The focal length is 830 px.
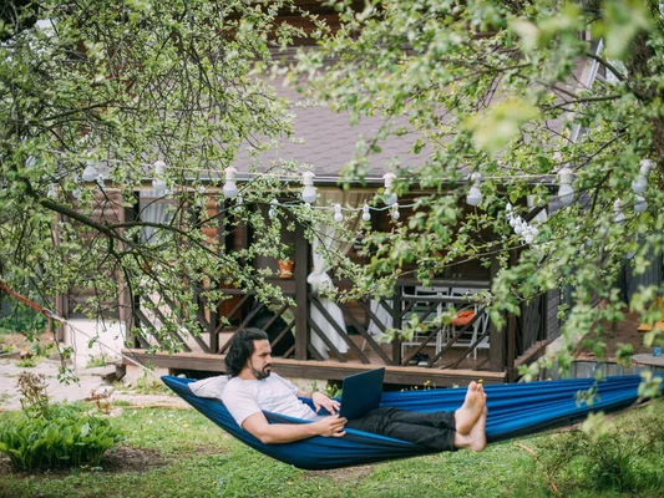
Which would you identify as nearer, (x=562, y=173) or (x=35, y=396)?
(x=562, y=173)

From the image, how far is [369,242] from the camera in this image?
3112 mm

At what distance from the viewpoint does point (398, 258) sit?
263 cm

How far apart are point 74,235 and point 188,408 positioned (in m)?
2.76

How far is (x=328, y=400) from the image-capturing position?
14.4 feet

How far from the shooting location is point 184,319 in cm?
467

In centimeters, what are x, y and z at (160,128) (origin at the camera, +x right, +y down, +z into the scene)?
(-99, -69, 477)

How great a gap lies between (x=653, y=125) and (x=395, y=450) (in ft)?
5.68

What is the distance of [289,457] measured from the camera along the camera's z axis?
385cm

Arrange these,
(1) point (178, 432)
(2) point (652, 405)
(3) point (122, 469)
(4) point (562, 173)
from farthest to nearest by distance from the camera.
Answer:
(1) point (178, 432) → (3) point (122, 469) → (4) point (562, 173) → (2) point (652, 405)

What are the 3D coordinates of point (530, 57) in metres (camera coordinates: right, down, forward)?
(0.60, -0.58, 2.50)

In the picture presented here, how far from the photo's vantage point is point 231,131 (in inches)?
189

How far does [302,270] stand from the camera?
747cm

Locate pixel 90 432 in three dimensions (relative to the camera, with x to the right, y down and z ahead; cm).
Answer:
(-160, 122, 550)

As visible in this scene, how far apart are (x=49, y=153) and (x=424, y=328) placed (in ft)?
6.62

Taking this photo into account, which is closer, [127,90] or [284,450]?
[284,450]

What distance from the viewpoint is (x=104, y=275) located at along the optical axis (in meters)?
4.93

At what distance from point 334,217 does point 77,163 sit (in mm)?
1531

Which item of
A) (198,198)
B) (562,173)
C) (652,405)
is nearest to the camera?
(652,405)

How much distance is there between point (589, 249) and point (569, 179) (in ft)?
3.18

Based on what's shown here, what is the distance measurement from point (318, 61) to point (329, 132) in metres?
5.64

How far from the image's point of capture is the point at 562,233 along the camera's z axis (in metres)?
3.27

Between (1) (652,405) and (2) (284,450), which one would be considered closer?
(1) (652,405)
